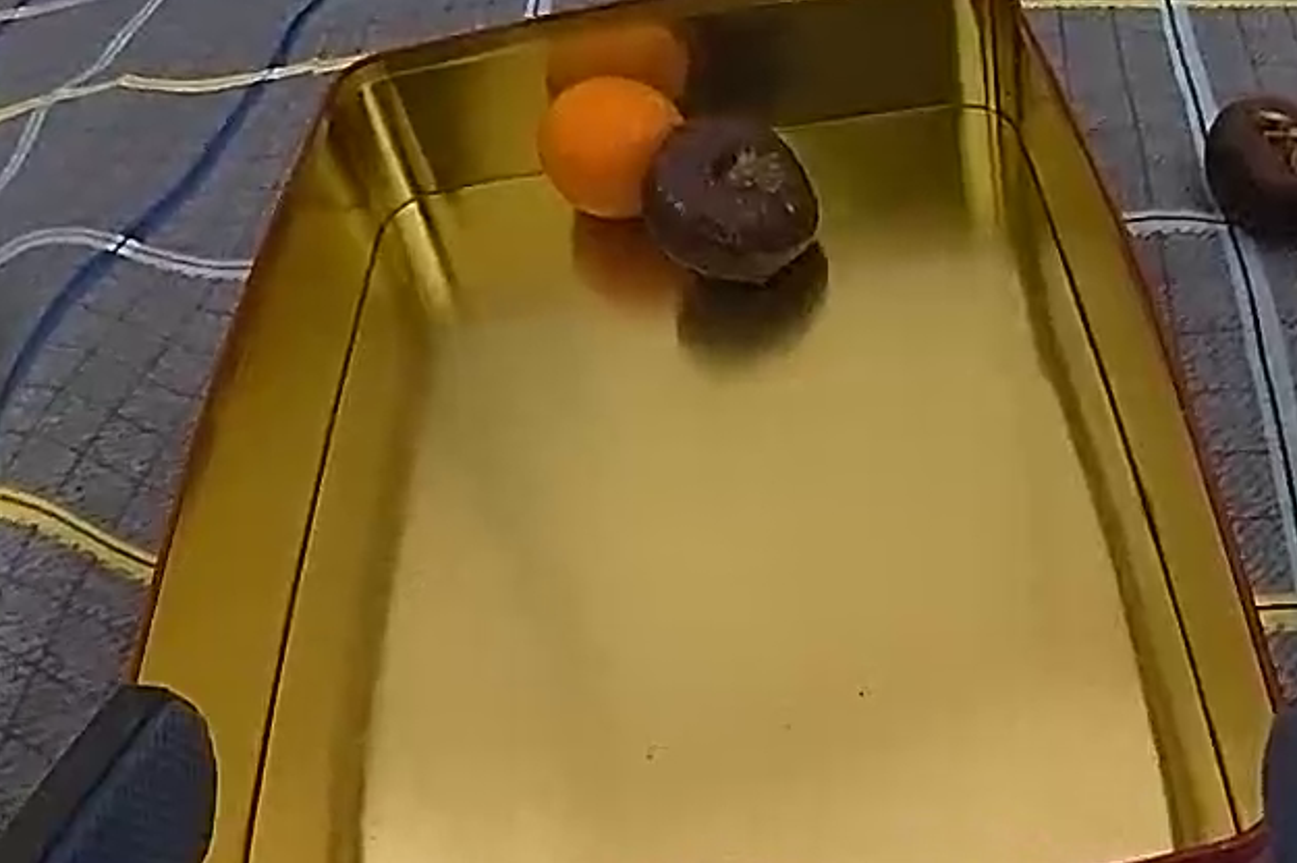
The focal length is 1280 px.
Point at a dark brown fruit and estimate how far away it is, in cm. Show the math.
Pixel: (731, 208)
Edges: (645, 184), (819, 217)
Span in the image = sqrt((819 - 645)^2 + (217 - 184)^2) = 177 px
Physical span: about 4.1 cm
Depth = focal length * physical span / span in the image = 1280 * 4.1 / 177 = 29.6 cm
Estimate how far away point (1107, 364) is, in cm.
25.6
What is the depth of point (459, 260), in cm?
33.2
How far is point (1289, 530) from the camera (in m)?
0.230
